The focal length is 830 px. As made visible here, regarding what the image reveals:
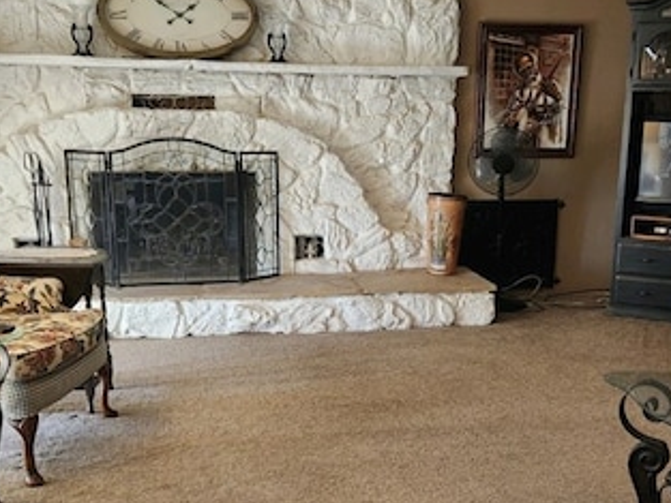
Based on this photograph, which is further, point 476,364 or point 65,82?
point 65,82

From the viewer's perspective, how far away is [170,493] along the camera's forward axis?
2.67 meters

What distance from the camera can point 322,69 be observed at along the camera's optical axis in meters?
4.88

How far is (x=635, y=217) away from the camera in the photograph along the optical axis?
4.88m

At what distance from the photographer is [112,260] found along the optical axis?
4769 mm

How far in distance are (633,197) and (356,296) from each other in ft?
5.80

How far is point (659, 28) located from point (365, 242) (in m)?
2.09

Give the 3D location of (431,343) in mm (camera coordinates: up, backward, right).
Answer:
(-490, -4362, 513)

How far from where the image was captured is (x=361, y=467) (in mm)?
2830

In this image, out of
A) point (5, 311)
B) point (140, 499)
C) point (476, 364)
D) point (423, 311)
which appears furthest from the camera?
point (423, 311)

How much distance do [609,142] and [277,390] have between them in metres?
2.98

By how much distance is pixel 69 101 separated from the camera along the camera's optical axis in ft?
15.8

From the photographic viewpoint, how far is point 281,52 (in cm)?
491

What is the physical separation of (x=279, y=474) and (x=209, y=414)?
0.66 metres

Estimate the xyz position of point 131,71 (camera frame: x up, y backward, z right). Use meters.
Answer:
(1.01, -4.85, -1.14)

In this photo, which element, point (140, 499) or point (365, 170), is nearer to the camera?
point (140, 499)

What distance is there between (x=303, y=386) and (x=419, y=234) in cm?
184

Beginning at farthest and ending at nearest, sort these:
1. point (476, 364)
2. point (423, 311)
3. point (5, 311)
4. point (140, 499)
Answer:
point (423, 311), point (476, 364), point (5, 311), point (140, 499)

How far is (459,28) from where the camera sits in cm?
516

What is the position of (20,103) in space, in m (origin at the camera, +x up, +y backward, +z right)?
(0.81, -4.80, -1.74)

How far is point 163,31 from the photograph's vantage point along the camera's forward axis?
485cm

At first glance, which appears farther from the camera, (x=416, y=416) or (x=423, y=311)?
(x=423, y=311)

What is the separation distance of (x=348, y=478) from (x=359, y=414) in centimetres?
60
